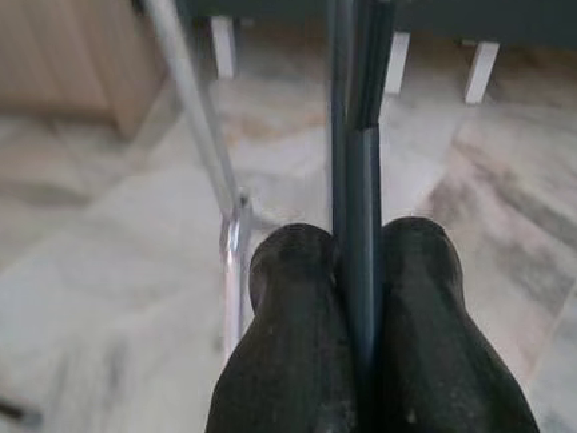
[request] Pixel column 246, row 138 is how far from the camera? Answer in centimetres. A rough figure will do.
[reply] 117 cm from the camera.
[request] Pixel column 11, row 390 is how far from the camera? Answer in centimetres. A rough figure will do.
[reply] 81 cm from the camera.
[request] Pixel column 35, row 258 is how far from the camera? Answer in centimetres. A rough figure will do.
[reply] 96 cm from the camera.
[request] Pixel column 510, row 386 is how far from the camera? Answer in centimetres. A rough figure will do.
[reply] 6 cm from the camera.
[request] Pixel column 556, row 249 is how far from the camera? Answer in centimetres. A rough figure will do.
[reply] 97 cm from the camera.
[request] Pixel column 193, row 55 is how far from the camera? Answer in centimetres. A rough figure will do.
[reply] 41 cm from the camera.
